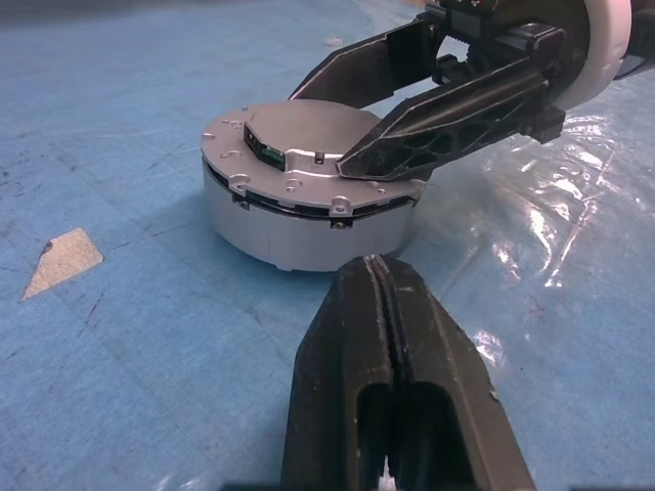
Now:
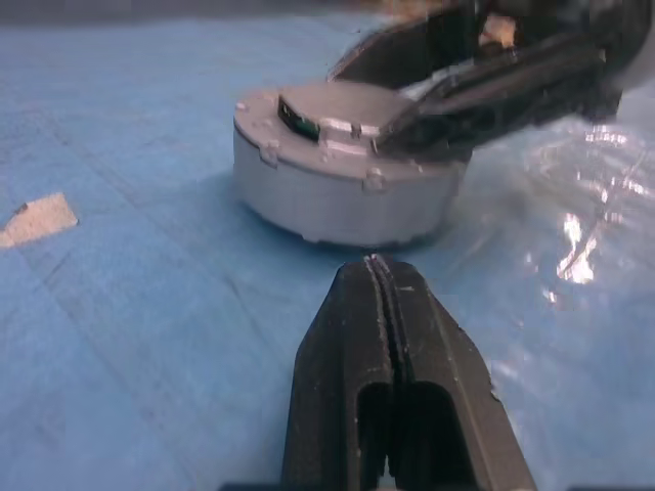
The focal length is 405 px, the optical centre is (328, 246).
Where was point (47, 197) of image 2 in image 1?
[68, 233]
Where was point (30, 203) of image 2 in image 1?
[53, 240]
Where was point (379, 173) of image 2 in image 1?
moved
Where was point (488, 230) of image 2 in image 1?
[477, 242]
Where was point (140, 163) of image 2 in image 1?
[149, 188]
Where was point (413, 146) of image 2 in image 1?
moved
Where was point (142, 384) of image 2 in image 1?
[193, 418]
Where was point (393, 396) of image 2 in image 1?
on the gripper
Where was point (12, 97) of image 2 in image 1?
[7, 116]
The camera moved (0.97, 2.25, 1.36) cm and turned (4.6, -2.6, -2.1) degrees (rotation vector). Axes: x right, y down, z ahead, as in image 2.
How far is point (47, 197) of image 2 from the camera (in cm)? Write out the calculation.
Same point in image 1: (68, 233)
Lens distortion: small
Corrected for the turn = (68, 233) rotated by (-4.6, 2.6, 2.1) degrees = (93, 257)
Parallax in y = 257 − 197 = 60 px
Pixels from centre = 257 − 246 = 11 px
Depth = (focal length × move down − pixels from centre × move ahead) ÷ parallax = (405 × 2.25 − 11 × 1.36) ÷ 60 = (911.25 − 14.96) ÷ 60 = 896.29 ÷ 60 = 14.9 cm
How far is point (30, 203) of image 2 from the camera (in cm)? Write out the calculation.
Same point in image 1: (53, 240)
Lens distortion: small
Corrected for the turn = (53, 240) rotated by (-4.6, 2.6, 2.1) degrees = (79, 263)
Parallax in y = 263 − 203 = 60 px
Pixels from centre = 263 − 246 = 17 px
Depth = (focal length × move down − pixels from centre × move ahead) ÷ parallax = (405 × 2.25 − 17 × 1.36) ÷ 60 = (911.25 − 23.12) ÷ 60 = 888.13 ÷ 60 = 14.8 cm
